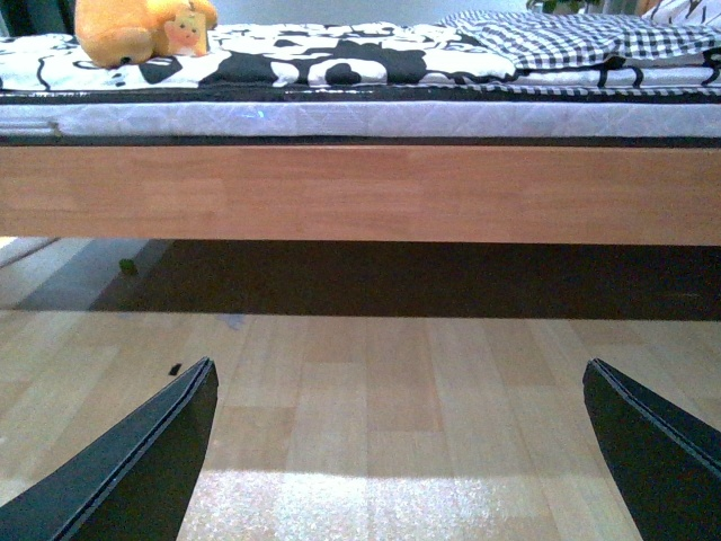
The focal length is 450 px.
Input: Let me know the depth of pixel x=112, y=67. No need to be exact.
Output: 79 cm
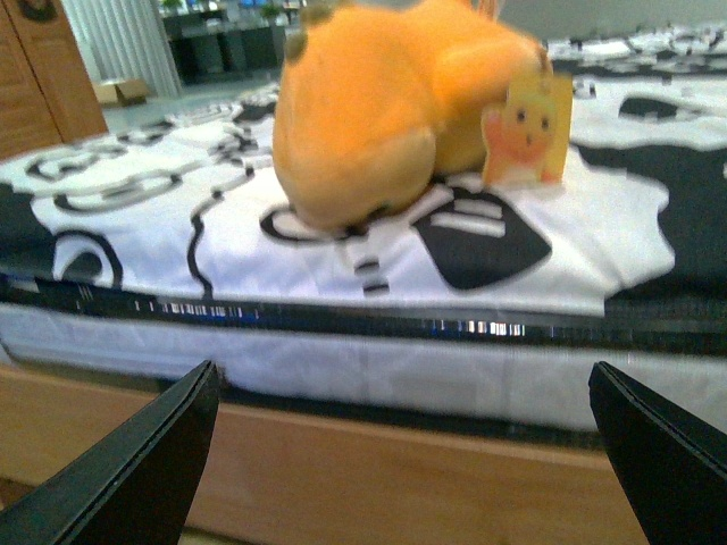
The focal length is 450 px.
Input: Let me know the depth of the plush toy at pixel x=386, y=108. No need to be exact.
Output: 27 cm
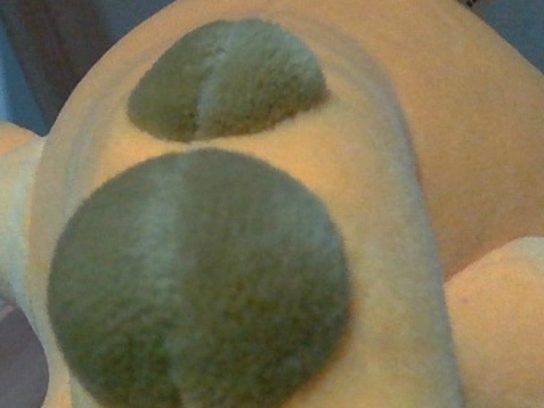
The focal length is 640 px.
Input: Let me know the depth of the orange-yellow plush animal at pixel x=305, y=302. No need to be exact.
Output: 6 cm
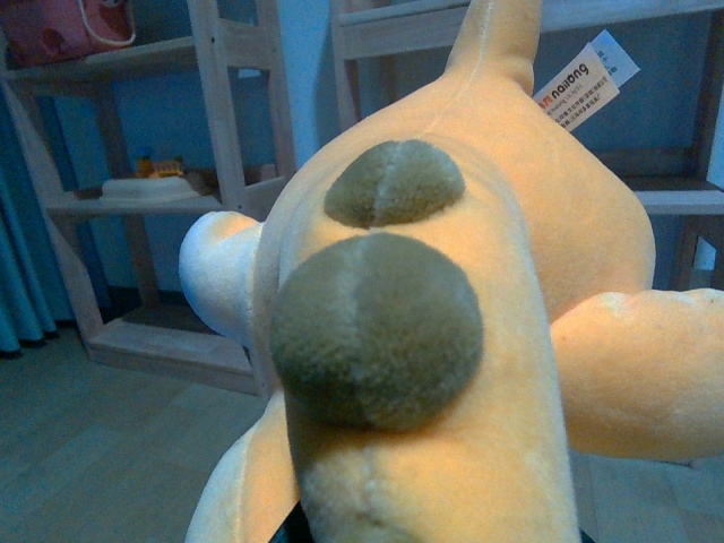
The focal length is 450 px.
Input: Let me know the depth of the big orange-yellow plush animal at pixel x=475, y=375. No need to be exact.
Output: 6 cm
